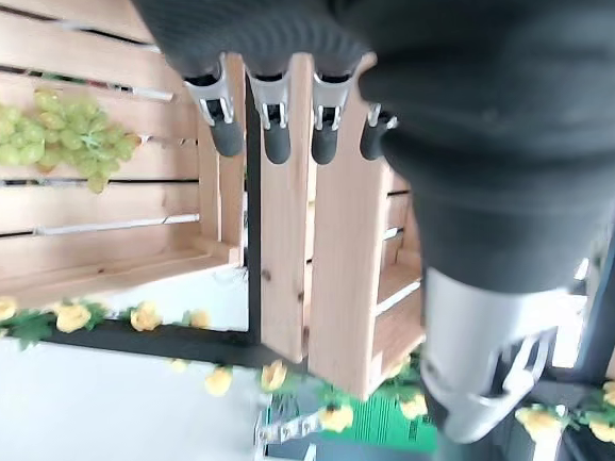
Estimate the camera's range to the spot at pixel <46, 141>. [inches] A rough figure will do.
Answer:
about 14 in
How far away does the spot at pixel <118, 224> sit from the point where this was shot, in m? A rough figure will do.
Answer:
about 0.43 m
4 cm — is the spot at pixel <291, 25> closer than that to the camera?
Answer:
no
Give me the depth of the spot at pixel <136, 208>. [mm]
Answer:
about 441 mm
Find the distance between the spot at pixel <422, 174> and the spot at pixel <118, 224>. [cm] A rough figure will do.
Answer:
about 45 cm
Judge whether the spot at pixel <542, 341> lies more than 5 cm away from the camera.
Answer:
yes
